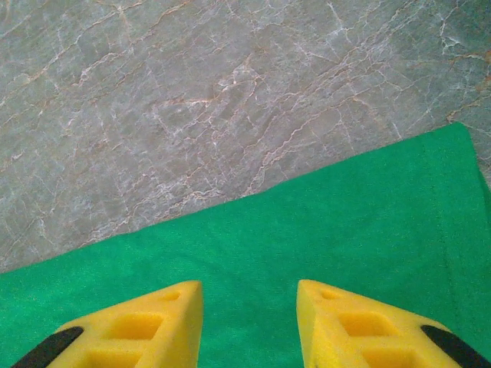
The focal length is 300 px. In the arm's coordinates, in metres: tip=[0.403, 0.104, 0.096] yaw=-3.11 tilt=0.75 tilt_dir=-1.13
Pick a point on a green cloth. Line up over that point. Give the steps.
Green cloth: pixel (386, 225)
Spot straight below the gripper: (297, 275)
Offset right in the picture ≈ 0.046 m
Offset up in the picture ≈ 0.025 m
Picture right, in the arm's axes = (cos(yaw), sin(yaw)) = (cos(-3.11), sin(-3.11)) = (-1.000, -0.032)
Picture up, in the arm's axes = (-sin(yaw), cos(yaw)) = (0.032, -1.000)
Move = offset right × picture right + offset up × picture up = 0.046 × (-1.000, -0.032) + 0.025 × (0.032, -1.000) = (-0.045, -0.026) m
Target = tip + move = (0.403, 0.104) + (-0.045, -0.026) = (0.358, 0.078) m
Distance to move = √((-0.045)² + (-0.026)²) = 0.052 m
Lined up to begin with (within 0.02 m)? 0.052 ≥ 0.02, so no
